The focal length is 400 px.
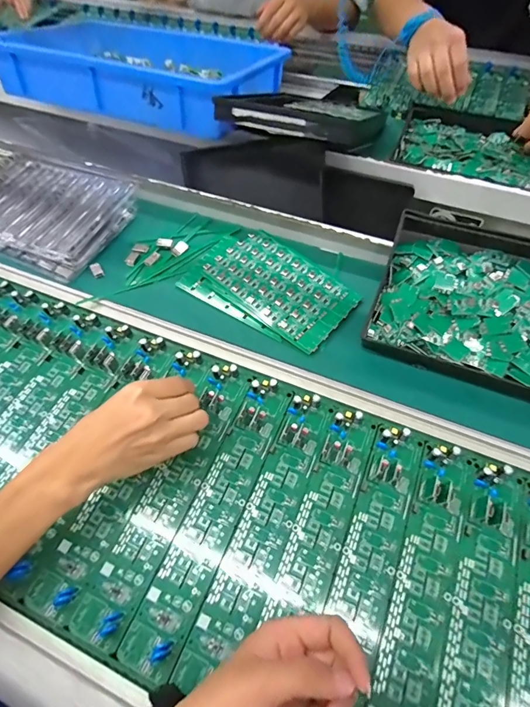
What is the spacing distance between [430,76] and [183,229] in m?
0.46

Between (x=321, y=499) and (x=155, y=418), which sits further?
(x=321, y=499)

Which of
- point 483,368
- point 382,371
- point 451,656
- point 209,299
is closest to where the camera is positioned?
point 451,656

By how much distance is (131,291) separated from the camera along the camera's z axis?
0.52 metres

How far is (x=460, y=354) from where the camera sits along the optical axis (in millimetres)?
425

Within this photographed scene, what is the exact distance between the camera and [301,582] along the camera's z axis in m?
0.35

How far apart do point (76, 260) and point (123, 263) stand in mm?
57

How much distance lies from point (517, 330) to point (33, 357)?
547mm

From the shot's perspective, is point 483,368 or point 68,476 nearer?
point 68,476

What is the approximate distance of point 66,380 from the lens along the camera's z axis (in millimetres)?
459

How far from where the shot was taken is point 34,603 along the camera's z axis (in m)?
0.34

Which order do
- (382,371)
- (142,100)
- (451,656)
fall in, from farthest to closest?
1. (142,100)
2. (382,371)
3. (451,656)

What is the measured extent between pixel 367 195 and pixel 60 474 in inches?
21.21

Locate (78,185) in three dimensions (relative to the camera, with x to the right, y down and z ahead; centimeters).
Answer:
(-27.3, -24.6, 58.6)

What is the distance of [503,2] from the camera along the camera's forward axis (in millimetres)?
805

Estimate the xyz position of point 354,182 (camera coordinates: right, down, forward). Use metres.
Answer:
(0.134, -0.255, 0.596)

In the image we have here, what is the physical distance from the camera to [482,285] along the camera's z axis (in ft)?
1.45

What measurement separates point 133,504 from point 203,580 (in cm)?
9.7

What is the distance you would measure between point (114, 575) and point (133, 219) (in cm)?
45.1

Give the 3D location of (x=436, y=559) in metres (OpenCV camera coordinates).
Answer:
(0.151, 0.182, 0.353)

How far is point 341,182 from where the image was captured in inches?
23.59

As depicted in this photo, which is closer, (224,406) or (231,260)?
(224,406)

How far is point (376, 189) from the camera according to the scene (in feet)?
1.94
